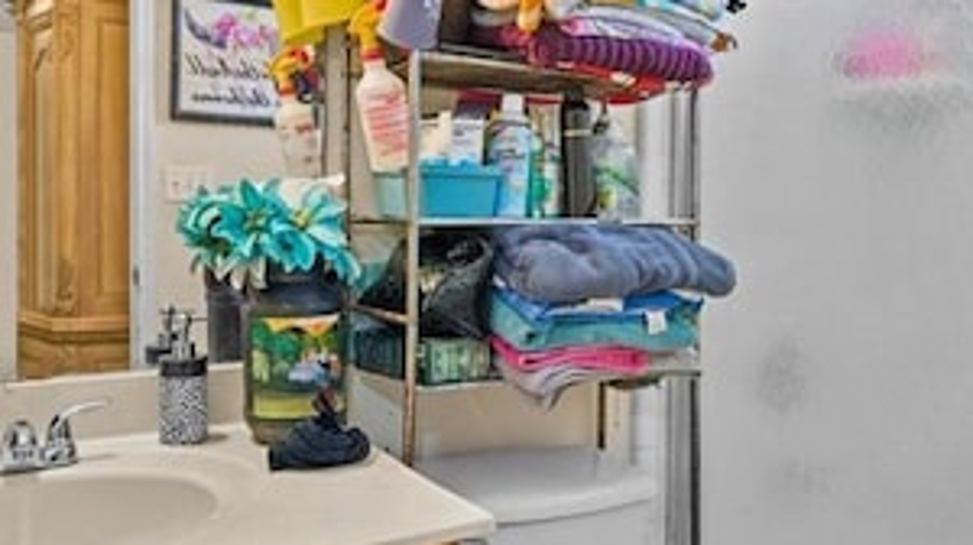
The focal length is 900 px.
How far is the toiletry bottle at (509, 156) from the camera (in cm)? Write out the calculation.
Edges: (515, 94), (506, 218)
Physical size ≈ 19.5 cm
Size in the image = √((515 − 506)² + (218 − 94)²) = 124 px
Depth = focal length × physical size ÷ size in the image = 900 × 19.5 ÷ 124 = 141.5 cm
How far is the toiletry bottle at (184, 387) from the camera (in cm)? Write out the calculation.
Edges: (186, 343), (186, 446)
Physical size ≈ 14.5 cm
Size in the image = 446 − 343 = 103 px
Depth = focal length × physical size ÷ size in the image = 900 × 14.5 ÷ 103 = 126.7 cm
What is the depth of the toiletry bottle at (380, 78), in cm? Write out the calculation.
Edges: (363, 4), (396, 173)
Physical size ≈ 26.0 cm
Size in the image = √((396 − 363)² + (173 − 4)²) = 172 px
Depth = focal length × physical size ÷ size in the image = 900 × 26.0 ÷ 172 = 136.0 cm
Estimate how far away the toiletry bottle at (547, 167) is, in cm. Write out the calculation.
Edges: (544, 100), (546, 218)
Physical size ≈ 19.8 cm
Size in the image = √((546 − 544)² + (218 − 100)²) = 118 px
Depth = focal length × physical size ÷ size in the image = 900 × 19.8 ÷ 118 = 151.0 cm
